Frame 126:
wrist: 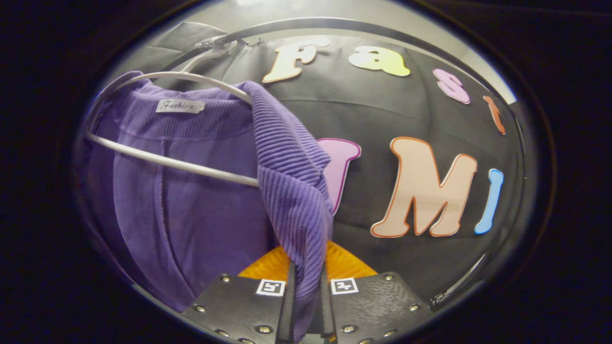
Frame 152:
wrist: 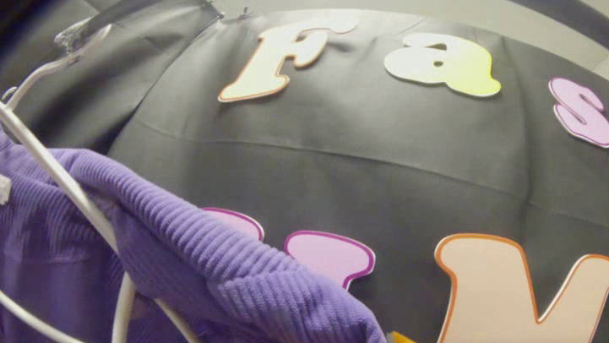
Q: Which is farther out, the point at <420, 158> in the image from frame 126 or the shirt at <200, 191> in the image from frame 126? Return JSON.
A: {"result": "point at <420, 158> in the image from frame 126"}
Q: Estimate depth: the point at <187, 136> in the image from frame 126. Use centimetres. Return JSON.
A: {"result_cm": 10.9}
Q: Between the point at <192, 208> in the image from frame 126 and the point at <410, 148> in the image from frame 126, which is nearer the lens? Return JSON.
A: {"result": "point at <192, 208> in the image from frame 126"}
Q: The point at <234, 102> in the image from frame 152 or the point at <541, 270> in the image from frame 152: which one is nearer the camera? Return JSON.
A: {"result": "point at <541, 270> in the image from frame 152"}
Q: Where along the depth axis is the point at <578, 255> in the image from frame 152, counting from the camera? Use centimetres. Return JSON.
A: {"result_cm": 22.1}
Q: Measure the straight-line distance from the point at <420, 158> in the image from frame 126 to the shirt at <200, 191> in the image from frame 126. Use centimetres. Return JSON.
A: {"result_cm": 43.5}
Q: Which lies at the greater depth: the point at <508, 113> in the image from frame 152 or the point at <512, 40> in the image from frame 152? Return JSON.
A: {"result": "point at <512, 40> in the image from frame 152"}
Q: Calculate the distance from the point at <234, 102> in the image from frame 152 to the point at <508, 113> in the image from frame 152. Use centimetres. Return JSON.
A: {"result_cm": 54.0}
